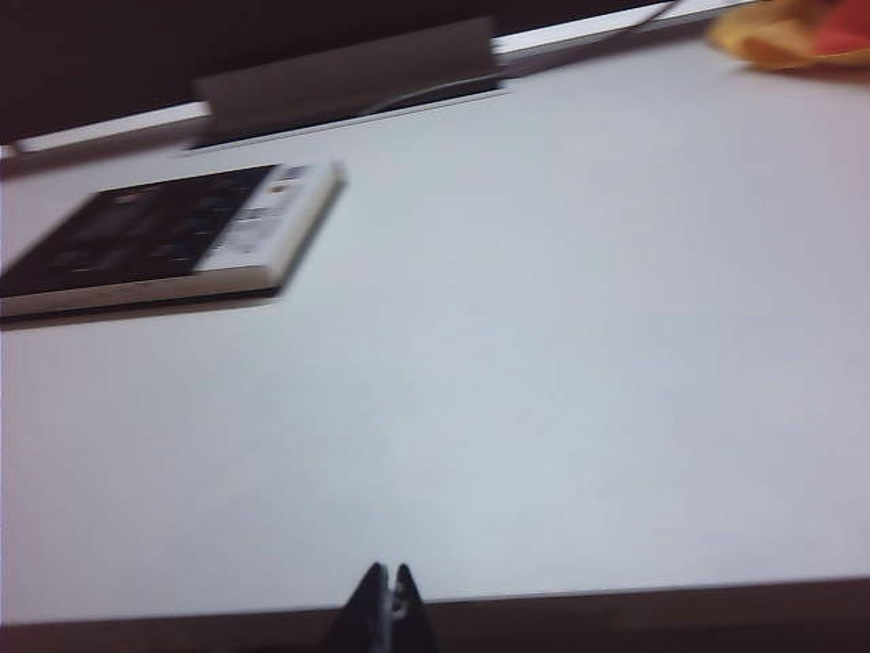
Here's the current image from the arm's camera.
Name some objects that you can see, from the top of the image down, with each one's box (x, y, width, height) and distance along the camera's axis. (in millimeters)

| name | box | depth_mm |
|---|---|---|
| orange and red cloth | [710, 0, 160, 69] | 537 |
| black and white book | [0, 163, 343, 154] | 446 |

